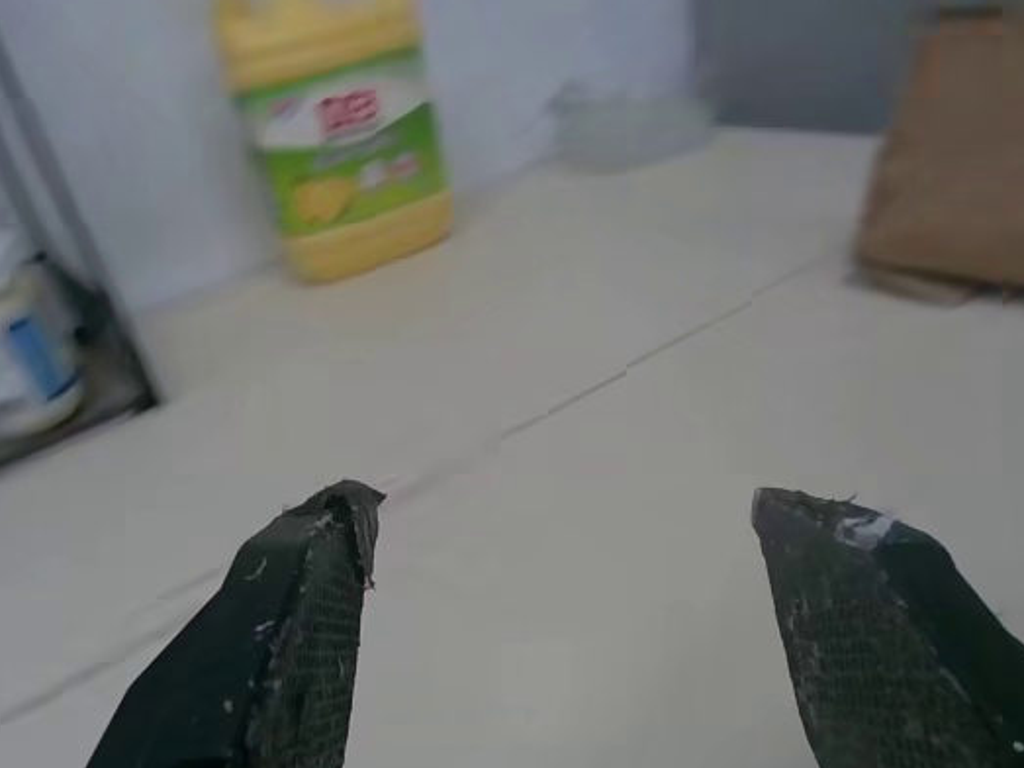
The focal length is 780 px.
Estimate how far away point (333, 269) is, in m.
0.587
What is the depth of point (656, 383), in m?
0.374
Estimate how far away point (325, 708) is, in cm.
7.7
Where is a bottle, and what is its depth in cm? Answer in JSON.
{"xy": [325, 69], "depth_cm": 52.1}
